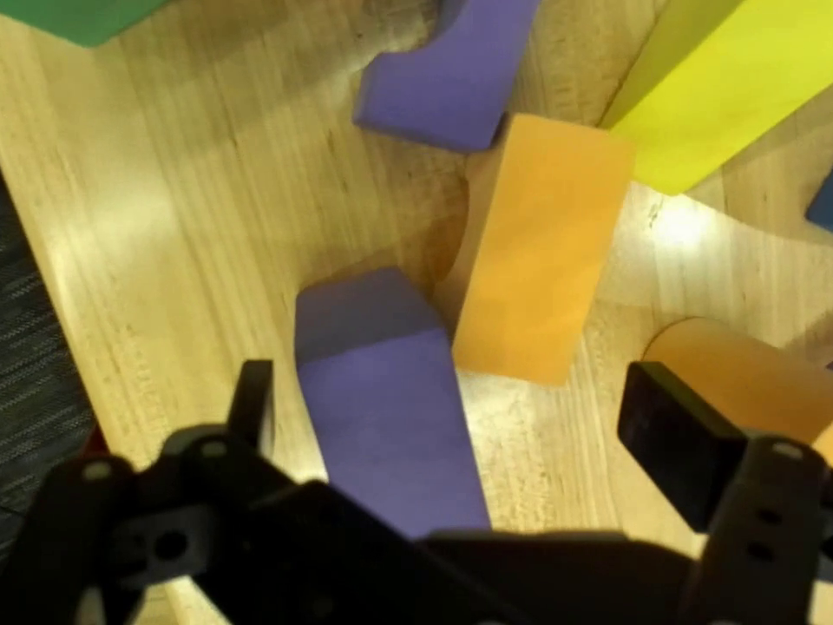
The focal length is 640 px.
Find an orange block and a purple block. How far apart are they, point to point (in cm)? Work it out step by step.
Orange block: at (544, 252), depth ≈ 18.8 cm
Purple block: at (388, 425), depth ≈ 15.9 cm
Gap in the image plane ≈ 6.7 cm
Depth gap = 18.8 - 15.9 = 2.9 cm
Straight-line distance = sqrt(gap in the image plane^2 + depth gap^2) = sqrt(6.7^2 + 2.9^2) = 7.3 cm
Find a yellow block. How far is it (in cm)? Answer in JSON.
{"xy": [722, 95], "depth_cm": 18.5}
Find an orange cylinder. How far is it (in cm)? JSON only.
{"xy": [747, 382], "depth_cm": 19.5}
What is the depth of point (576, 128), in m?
0.18
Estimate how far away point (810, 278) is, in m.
0.24
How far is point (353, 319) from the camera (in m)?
0.17
